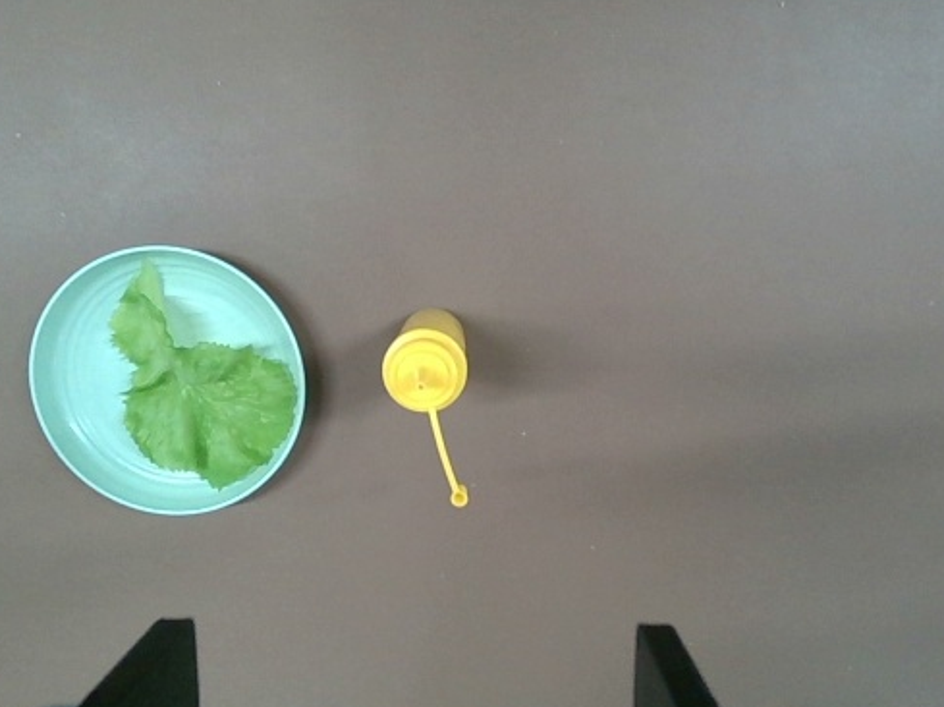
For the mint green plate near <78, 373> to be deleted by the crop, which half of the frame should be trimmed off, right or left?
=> Left
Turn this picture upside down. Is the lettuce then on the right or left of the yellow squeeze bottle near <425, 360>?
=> Right
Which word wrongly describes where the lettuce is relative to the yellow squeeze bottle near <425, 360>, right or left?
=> Right
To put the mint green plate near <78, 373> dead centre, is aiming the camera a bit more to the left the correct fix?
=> Yes
